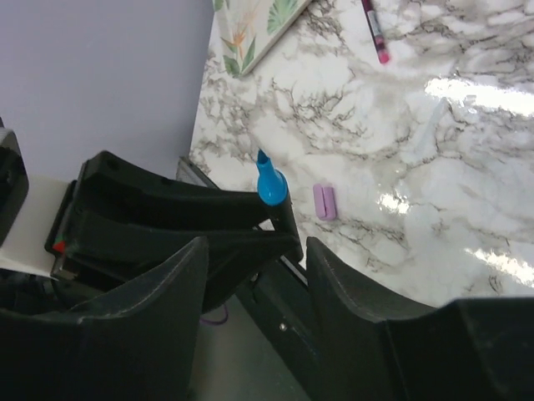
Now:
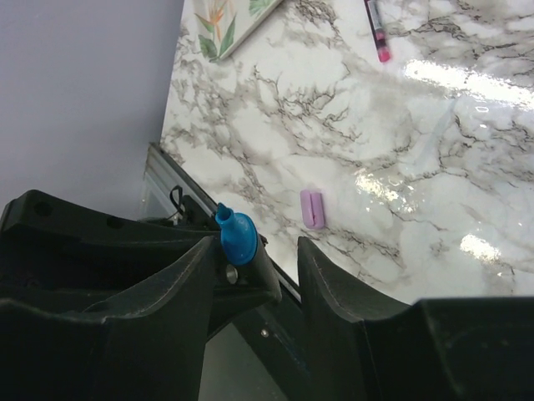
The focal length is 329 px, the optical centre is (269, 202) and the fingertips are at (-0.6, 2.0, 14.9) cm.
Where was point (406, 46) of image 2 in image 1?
[403, 47]
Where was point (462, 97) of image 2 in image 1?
[453, 87]
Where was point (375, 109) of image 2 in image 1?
[378, 105]
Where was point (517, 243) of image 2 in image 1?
[510, 215]
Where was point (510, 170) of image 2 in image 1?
[499, 148]
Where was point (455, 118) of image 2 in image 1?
[448, 106]
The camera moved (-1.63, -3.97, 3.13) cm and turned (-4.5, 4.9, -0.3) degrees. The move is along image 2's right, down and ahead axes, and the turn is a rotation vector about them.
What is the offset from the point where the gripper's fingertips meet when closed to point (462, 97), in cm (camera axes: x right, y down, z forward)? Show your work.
In image 1: (453, 87)
Lens distortion: small
Without the rotation = (453, 87) rotated by (4.5, -4.9, 0.3) degrees = (423, 64)
Parallax in x = 423 - 462 = -39 px
Pixels from centre = 423 - 269 = 154 px
Depth = (focal length · move right - pixels from centre · move ahead) / parallax = (329 · (-1.63) - 154 · 3.13) / (-39) = (-536.27 - 482.02) / (-39) = -1018.29 / (-39) = 26.1 cm
Right of the camera ≈ 15.5 cm
Down from the camera ≈ -8.5 cm
From the fingertips = (right, down, depth) - fingertips = (15.5, -8.5, 26.1) - (-0.6, 2.0, 14.9) = (16.1, -10.5, 11.2) cm
Is that point where the fingertips would close? no
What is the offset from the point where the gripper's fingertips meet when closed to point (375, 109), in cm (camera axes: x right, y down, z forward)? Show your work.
In image 1: (378, 105)
Lens distortion: small
Without the rotation = (378, 105) rotated by (4.5, -4.9, 0.3) degrees = (351, 79)
Parallax in y = 79 - 109 = -30 px
Pixels from centre = 79 - 202 = -123 px
Depth = (focal length · move down - pixels from centre · move ahead) / parallax = (329 · (-3.97) - (-123) · 3.13) / (-30) = (-1306.13 - (-384.99)) / (-30) = -921.14 / (-30) = 30.7 cm
Right of the camera ≈ 10.1 cm
Down from the camera ≈ -8.8 cm
From the fingertips = (right, down, depth) - fingertips = (10.1, -8.8, 30.7) - (-0.6, 2.0, 14.9) = (10.7, -10.8, 15.8) cm
Is that point where the fingertips would close? no
